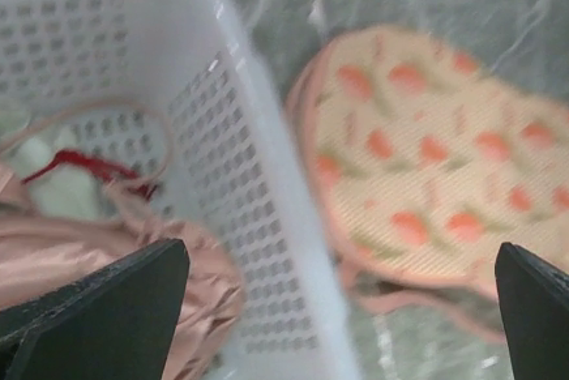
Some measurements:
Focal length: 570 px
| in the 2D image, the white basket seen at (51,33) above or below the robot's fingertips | above |
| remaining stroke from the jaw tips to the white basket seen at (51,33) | 0.15 m |
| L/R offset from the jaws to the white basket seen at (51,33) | 0.15 m left |
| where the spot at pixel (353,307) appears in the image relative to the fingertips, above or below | below |
